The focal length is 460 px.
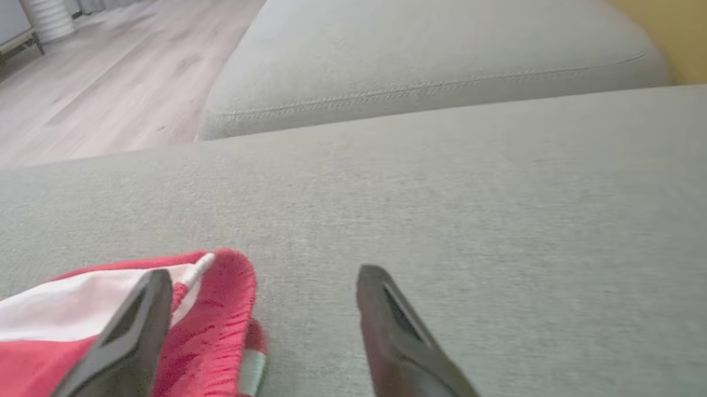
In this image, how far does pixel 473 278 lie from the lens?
0.23 metres

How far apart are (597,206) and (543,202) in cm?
2.6

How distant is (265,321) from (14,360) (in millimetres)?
121

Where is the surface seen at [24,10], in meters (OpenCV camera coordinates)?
(-1.917, -1.131, 2.473)

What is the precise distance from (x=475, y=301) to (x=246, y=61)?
1.793ft

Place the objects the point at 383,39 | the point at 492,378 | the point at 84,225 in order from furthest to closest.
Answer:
the point at 383,39, the point at 84,225, the point at 492,378

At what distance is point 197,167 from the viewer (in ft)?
1.21

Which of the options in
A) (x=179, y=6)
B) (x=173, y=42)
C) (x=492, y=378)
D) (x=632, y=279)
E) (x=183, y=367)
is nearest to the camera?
(x=183, y=367)

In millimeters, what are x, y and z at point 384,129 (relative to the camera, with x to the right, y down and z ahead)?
(23, -55, 388)

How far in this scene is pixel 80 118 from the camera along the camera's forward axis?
1623mm

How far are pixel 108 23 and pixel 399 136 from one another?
3428 mm

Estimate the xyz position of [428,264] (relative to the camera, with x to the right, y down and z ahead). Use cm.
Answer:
(3.7, 3.4, 24.2)

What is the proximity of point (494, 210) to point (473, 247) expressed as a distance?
0.04m

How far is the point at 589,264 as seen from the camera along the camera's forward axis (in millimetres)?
237

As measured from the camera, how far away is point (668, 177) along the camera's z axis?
291 millimetres

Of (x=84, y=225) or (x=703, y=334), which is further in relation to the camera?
(x=84, y=225)

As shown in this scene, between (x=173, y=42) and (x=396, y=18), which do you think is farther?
(x=173, y=42)

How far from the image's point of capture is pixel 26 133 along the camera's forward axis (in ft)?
5.17

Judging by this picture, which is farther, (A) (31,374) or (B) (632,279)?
(B) (632,279)

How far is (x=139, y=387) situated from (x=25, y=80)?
2825mm

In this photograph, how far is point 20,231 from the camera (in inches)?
12.23

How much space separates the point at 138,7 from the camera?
333.0 cm

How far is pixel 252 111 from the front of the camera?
1.882 ft
